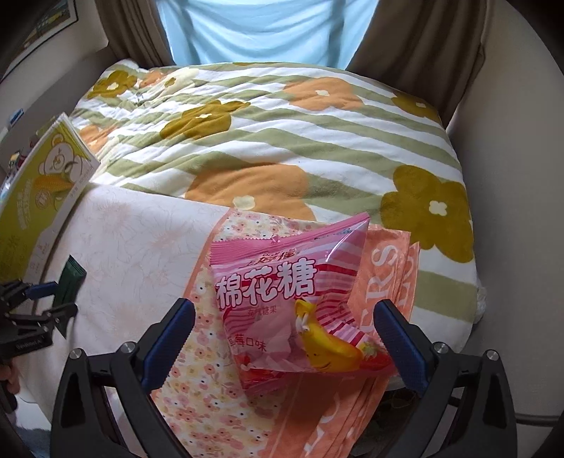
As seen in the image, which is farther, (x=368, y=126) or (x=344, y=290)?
(x=368, y=126)

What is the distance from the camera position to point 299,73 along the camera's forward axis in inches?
24.71

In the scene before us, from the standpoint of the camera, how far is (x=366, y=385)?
96 mm

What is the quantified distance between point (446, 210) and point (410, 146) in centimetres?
20.8

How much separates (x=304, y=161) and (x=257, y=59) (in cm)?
95.0

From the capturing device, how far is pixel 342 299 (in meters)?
0.107

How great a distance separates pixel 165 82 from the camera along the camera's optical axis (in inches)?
26.02

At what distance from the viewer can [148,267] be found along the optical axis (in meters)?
0.171

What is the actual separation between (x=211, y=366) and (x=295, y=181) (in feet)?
1.193

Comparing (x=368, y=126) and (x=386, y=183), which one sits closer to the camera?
(x=386, y=183)

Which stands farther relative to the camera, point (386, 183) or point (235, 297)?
point (386, 183)

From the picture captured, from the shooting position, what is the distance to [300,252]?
10.9 cm

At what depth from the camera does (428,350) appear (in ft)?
0.205

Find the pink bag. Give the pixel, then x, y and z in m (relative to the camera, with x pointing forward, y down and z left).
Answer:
(293,303), at (0.092, 0.028, -0.005)

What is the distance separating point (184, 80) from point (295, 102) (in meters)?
0.536

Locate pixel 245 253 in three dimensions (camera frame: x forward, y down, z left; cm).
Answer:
(14.1, 0.9, 2.5)

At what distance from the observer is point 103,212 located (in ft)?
0.657

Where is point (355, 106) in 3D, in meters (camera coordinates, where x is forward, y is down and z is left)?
(0.548, -0.413, -0.227)
